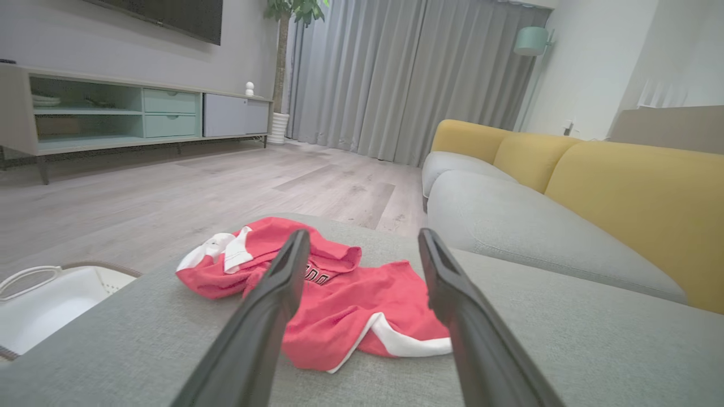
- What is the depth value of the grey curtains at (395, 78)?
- Approximately 135.9 in.
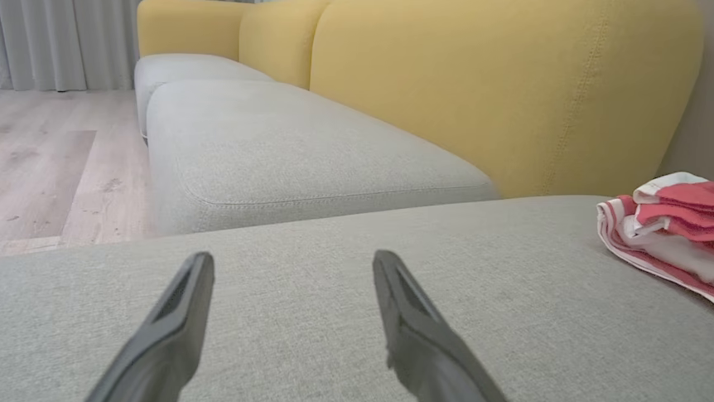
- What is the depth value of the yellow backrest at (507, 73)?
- Approximately 31.2 in.
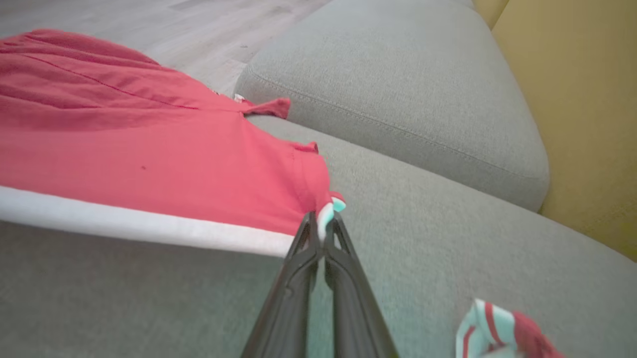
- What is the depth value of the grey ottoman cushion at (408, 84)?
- Approximately 15.4 in.
